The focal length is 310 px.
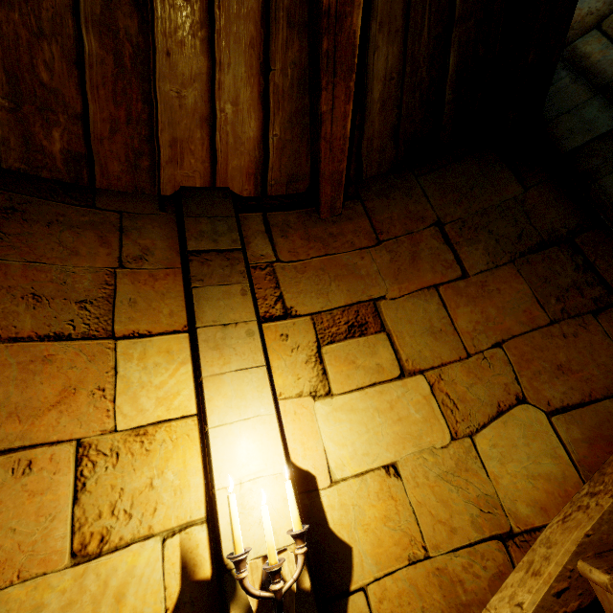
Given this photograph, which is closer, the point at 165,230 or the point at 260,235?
the point at 165,230

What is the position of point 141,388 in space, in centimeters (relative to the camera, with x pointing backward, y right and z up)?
(-213, -115, -57)

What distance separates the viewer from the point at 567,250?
265 cm

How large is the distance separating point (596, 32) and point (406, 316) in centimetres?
332

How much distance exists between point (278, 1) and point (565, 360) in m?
3.26

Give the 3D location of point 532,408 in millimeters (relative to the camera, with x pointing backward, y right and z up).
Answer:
(-2359, 1736, -785)

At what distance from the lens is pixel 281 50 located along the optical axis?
7.07 ft

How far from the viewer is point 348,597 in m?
1.90

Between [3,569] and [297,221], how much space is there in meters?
3.10

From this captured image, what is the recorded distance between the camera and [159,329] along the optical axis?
2.36 meters

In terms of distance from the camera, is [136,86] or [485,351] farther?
[485,351]

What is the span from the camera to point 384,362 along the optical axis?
2613mm

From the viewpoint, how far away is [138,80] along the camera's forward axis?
2105 mm

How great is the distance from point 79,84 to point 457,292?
10.8 ft

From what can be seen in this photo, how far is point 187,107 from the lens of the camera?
2.33 metres

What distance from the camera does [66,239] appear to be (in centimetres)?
239

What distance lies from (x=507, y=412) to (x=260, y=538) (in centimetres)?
200

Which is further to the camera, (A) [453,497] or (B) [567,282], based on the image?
(B) [567,282]

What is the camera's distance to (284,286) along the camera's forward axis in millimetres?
2838

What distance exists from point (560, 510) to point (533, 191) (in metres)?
2.64

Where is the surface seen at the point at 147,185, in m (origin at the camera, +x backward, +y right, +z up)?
(-2.84, -1.47, 1.12)
